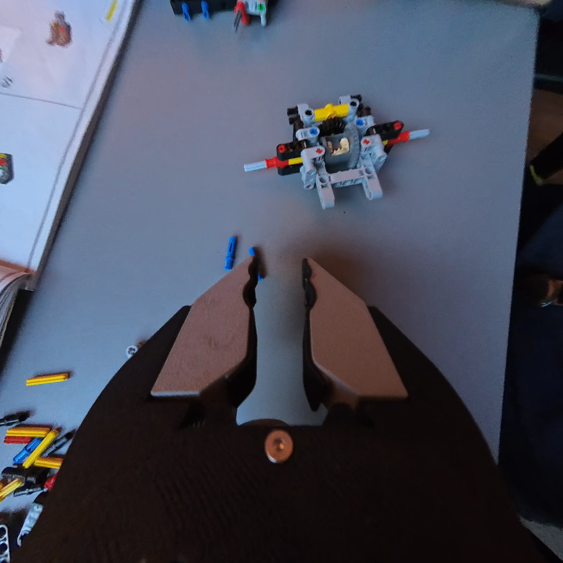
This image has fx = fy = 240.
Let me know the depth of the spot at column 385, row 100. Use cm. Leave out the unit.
19.5

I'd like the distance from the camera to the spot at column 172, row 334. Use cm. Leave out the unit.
8.1

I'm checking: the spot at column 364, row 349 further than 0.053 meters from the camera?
Yes.

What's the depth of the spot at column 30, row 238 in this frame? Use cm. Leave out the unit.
16.4

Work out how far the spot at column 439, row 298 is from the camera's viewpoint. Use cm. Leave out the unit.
17.0

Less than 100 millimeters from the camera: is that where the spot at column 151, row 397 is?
Yes.

